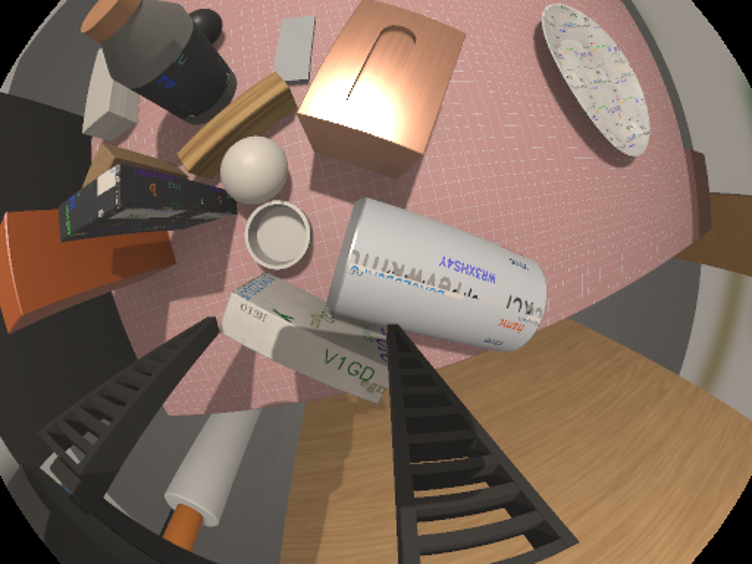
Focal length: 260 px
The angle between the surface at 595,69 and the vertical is 90 degrees.
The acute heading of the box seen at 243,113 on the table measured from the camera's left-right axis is 36 degrees.
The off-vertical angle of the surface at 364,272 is 86 degrees.
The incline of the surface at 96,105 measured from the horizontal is 0 degrees.
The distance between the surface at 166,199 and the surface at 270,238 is 84 millimeters.
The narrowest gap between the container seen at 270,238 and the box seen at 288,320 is 8 millimeters.
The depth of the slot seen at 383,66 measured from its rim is 4 millimeters.
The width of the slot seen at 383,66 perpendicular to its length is 18 millimeters.
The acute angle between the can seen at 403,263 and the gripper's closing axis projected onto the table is 16 degrees.
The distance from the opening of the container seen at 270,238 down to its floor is 16 millimeters.
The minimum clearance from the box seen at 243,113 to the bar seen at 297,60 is 7 millimeters.
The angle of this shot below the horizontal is 77 degrees.
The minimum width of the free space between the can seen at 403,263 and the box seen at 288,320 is 7 millimeters.
